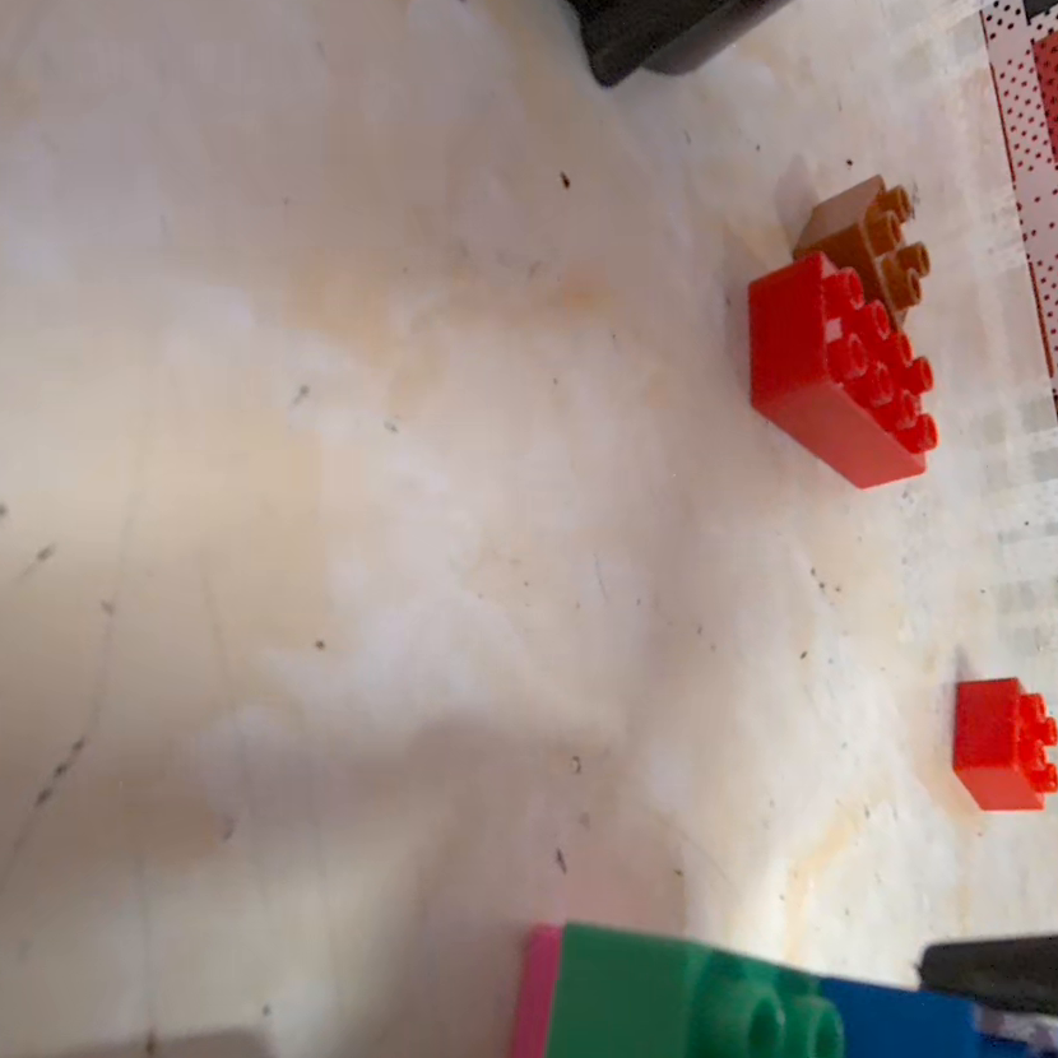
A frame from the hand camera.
- When handing tools across in bottom-to-top image order, which of the red block at column 836, row 370 or the green block at column 683, row 1022 passes over last?
[A] the red block [B] the green block
- [A]
- If a function returns true when its first argument is nearer the camera, does `check(the red block at column 836, row 370, the green block at column 683, row 1022)` return true?
[A] no [B] yes
- [A]
- Would a line sliding down from the top of the photo reach the red block at column 836, row 370 before the green block at column 683, row 1022?
[A] no [B] yes
- [B]
- Towing the red block at column 836, row 370 and the green block at column 683, row 1022 away from the lens together, is the green block at column 683, row 1022 the trailing one?
[A] no [B] yes
- [B]
